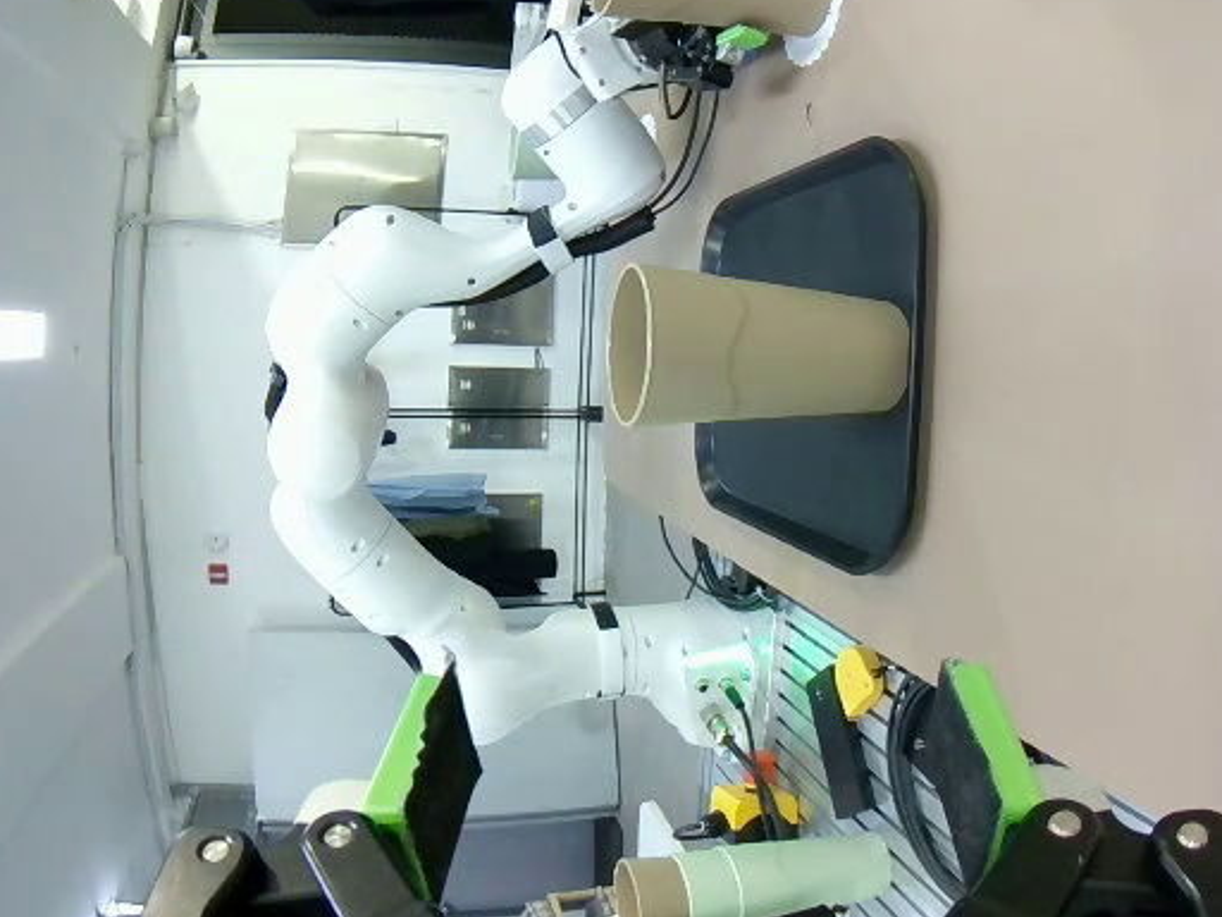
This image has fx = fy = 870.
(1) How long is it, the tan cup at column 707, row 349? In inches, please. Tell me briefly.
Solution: close to 6.7 in
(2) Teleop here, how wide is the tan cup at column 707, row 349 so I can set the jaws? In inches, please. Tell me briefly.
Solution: 2.8 in
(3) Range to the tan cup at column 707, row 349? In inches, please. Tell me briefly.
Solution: 16.8 in or so.
